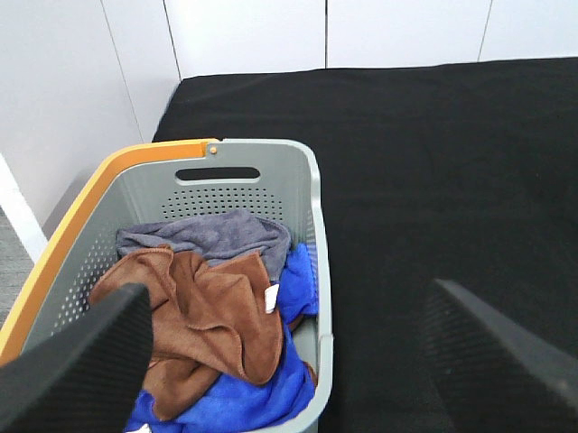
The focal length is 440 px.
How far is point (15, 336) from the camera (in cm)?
37.3
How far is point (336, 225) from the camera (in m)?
0.719
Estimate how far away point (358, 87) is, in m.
1.109
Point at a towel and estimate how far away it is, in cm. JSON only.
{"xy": [217, 316], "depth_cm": 47.6}
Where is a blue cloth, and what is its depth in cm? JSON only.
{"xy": [262, 393], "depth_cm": 43.7}
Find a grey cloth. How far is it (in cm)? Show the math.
Location: (208, 233)
Endpoints: (135, 225), (289, 250)
Size in pixels = √((289 - 135)² + (250 - 225)²) = 156 px
Actual size ≈ 20.8 cm
Depth = focal length × actual size / size in pixels = 440 × 20.8 / 156 = 58.7 cm
